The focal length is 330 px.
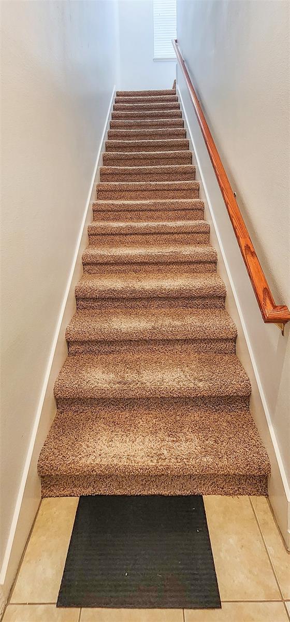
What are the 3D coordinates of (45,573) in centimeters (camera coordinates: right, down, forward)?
(-32, 84, 105)

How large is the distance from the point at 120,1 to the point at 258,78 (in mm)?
5092

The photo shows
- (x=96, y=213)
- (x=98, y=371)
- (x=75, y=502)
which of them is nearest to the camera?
(x=75, y=502)

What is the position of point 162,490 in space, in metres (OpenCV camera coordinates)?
(0.07, 0.71, 1.29)

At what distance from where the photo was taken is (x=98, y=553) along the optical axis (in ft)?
3.62

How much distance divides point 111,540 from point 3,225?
3.69 feet

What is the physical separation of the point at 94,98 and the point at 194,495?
299cm

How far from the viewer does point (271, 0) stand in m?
1.22

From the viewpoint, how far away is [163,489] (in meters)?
1.29

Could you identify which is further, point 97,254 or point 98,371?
point 97,254

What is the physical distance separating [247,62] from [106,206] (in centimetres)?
134

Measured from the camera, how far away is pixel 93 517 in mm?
1221

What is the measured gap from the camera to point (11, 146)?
1.08 m

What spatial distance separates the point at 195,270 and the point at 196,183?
101 cm

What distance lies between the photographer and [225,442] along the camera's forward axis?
1346mm

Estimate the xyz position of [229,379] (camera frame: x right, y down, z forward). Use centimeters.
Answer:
(39, 32, 152)

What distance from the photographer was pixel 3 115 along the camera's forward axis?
3.38 feet

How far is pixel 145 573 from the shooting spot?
1044 mm

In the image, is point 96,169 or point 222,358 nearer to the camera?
point 222,358

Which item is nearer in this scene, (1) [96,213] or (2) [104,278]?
(2) [104,278]

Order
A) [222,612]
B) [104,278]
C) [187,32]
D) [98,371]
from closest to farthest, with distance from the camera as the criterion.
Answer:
[222,612] → [98,371] → [104,278] → [187,32]

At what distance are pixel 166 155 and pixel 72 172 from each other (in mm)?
1455

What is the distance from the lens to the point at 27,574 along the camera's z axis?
1.05 meters
